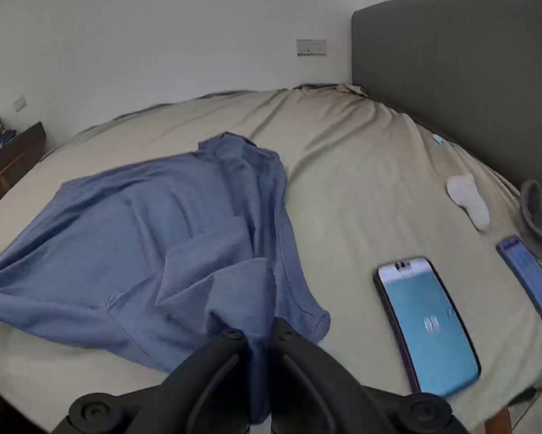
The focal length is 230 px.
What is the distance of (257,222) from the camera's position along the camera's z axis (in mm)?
270

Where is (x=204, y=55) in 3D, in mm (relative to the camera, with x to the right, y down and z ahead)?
(-372, -940, 1061)

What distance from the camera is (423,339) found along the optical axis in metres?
0.165

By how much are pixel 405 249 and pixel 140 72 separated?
5.102 feet

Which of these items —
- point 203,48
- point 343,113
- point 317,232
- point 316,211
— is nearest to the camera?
point 317,232

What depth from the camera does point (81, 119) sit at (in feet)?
3.729

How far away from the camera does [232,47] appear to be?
1.053 metres

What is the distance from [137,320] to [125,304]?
29 millimetres

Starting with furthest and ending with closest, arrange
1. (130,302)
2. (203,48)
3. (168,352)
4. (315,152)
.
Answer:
(203,48)
(315,152)
(130,302)
(168,352)

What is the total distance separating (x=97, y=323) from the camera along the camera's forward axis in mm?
171

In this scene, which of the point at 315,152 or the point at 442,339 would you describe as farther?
the point at 315,152

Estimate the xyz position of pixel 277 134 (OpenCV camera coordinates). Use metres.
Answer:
(0.020, -0.218, 0.574)

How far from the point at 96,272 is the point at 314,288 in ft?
0.910

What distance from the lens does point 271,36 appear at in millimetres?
1028

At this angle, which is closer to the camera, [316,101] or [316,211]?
[316,211]

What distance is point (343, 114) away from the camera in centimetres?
70.5

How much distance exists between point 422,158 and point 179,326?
57.0 centimetres

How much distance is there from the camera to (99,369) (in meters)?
0.151

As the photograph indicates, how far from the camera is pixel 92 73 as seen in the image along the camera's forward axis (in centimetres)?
96.5

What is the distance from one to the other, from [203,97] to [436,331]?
1.445 m

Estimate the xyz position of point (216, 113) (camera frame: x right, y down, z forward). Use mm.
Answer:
(-212, -410, 823)

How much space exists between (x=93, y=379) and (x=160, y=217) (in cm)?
23.2

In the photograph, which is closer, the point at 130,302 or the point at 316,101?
the point at 130,302
